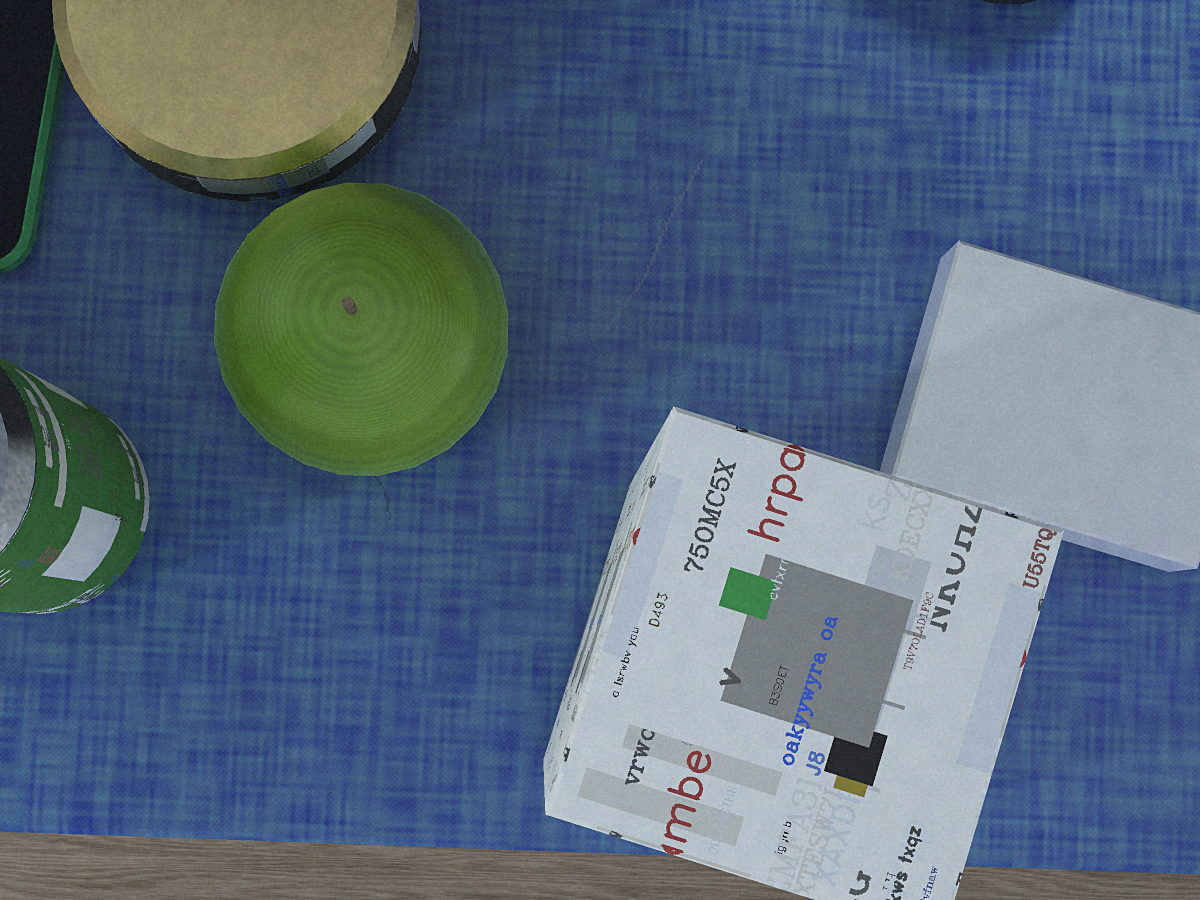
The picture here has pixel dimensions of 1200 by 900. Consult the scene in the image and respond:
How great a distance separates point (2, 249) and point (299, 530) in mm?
99

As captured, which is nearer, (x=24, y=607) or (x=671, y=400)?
(x=24, y=607)

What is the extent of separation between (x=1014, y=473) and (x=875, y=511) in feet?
0.550

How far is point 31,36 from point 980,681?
30.5 centimetres

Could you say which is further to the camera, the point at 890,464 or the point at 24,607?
the point at 890,464

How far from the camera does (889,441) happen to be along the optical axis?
1.835ft

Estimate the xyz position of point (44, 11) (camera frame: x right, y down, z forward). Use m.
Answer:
(-0.135, -0.107, 0.558)

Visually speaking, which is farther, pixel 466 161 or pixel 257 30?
pixel 466 161

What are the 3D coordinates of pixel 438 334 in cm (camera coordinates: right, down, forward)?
(-3.6, -2.5, 50.4)

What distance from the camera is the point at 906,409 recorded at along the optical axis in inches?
21.47

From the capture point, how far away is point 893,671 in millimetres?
375

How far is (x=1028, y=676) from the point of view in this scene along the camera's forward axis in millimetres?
559

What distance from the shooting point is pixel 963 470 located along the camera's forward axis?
0.537 m

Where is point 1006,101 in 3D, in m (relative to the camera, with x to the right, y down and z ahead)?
(0.101, -0.087, 0.571)

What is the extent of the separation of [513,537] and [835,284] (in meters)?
0.101

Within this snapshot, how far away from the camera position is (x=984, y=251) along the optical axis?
0.541 metres

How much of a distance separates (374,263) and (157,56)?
0.079 m

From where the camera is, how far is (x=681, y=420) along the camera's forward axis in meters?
0.378

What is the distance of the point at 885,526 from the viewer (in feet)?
1.238

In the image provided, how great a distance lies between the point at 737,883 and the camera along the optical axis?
145.6 cm

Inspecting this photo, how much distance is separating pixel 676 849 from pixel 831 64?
10.23 inches
